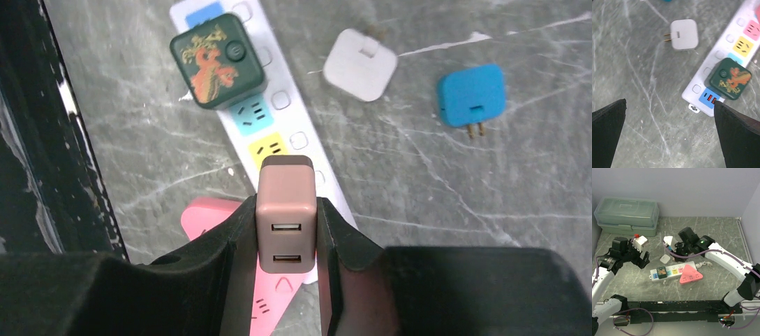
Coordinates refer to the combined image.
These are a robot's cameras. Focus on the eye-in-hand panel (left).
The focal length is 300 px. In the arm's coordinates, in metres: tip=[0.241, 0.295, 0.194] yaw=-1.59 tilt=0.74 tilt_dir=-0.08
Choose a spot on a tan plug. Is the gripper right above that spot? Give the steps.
Tan plug: at (285, 199)
Where the gripper would land: (289, 204)
Offset right in the image ~ -0.002 m
Offset up in the image ~ 0.008 m
Image right, in the arm's axes = (cos(yaw), sin(yaw)) = (cos(-1.59), sin(-1.59)) = (-0.019, -1.000)
Image up, in the arm's axes = (-sin(yaw), cos(yaw)) = (1.000, -0.019)
Move = offset right * image right + offset up * image up = -0.002 * (-0.019, -1.000) + 0.008 * (1.000, -0.019) = (0.008, 0.002) m
New position = tip + move = (0.241, 0.295) + (0.008, 0.002) = (0.249, 0.297) m
Distance to move = sqrt(0.008**2 + 0.002**2) = 0.008 m
Lined up (within 0.02 m)? 0.008 < 0.02, so yes
